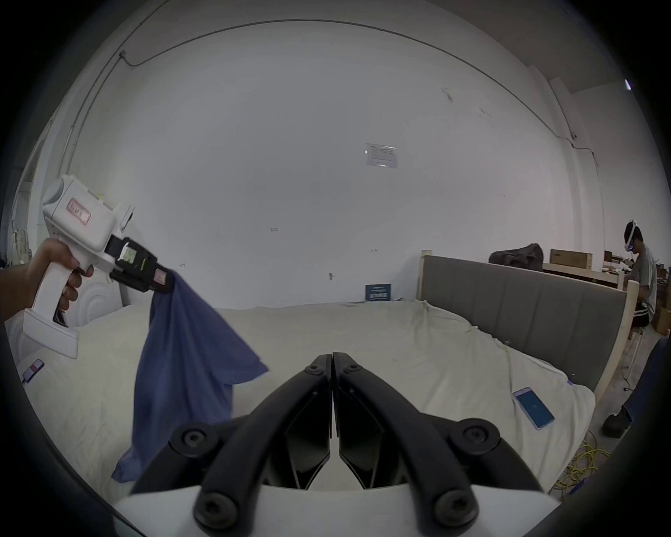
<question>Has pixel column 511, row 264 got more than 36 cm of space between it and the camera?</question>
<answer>yes</answer>
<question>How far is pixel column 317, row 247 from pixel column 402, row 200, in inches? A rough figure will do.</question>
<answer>Approximately 25 in.</answer>
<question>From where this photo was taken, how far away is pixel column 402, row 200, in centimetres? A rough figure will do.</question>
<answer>The camera is 120 cm from pixel column 402, row 200.</answer>
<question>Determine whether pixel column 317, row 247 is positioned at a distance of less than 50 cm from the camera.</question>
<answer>no</answer>
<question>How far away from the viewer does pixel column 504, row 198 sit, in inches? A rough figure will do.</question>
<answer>Estimated at 53 in.</answer>
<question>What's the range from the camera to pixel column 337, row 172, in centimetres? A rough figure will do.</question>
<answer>Somewhere near 112 cm.</answer>
